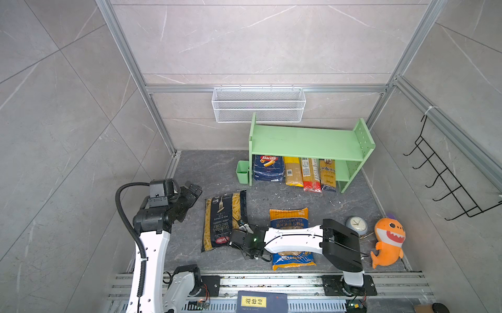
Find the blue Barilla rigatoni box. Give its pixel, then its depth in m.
(269, 168), 0.900 m
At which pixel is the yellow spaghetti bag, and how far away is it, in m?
(292, 165), 0.955 m
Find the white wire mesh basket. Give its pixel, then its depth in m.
(272, 107), 0.900 m
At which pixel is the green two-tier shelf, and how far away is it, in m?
(341, 145), 0.921 m
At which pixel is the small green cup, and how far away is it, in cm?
(242, 170), 109.0 cm
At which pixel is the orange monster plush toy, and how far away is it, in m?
(390, 232), 0.801 m
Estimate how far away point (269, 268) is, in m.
0.794
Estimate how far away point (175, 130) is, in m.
1.143
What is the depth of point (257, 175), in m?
0.887
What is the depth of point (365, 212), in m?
0.964
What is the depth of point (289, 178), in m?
0.891
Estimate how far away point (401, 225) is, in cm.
83.1
